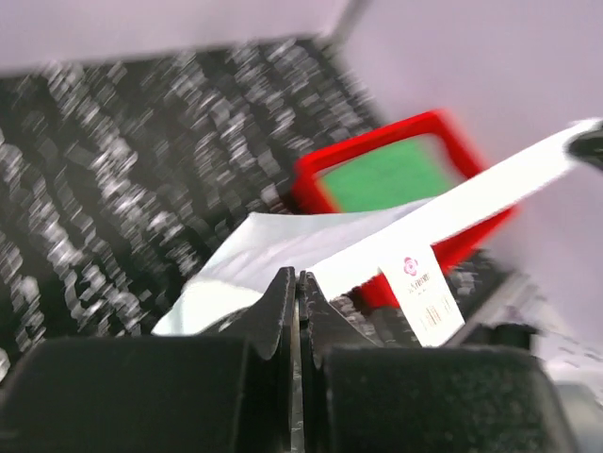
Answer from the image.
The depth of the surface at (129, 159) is 57 cm.
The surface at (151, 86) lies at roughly 64 cm from the camera.
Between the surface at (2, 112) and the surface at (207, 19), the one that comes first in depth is the surface at (2, 112).
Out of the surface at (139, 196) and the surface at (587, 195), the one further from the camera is the surface at (587, 195).
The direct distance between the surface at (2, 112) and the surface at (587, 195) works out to 100 cm.
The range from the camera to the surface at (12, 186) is 49 cm.
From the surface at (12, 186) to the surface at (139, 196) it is 16 cm.
